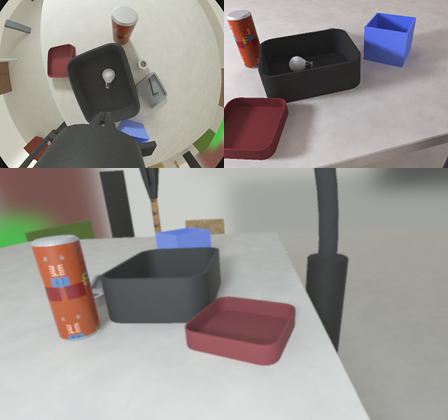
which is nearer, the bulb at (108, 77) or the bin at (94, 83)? Of the bulb at (108, 77) and the bin at (94, 83), the lower depth value goes to the bulb.
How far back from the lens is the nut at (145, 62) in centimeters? By my estimate, the nut at (145, 62) is 24.6 centimeters from the camera.
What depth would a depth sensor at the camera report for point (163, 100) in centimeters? The distance between the lens and point (163, 100) is 27.5 centimeters.
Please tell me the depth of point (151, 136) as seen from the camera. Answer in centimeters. By my estimate, point (151, 136) is 30.7 centimeters from the camera.
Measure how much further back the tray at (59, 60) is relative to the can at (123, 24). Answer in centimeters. The tray at (59, 60) is more remote from the camera than the can at (123, 24) by 14.3 centimeters.
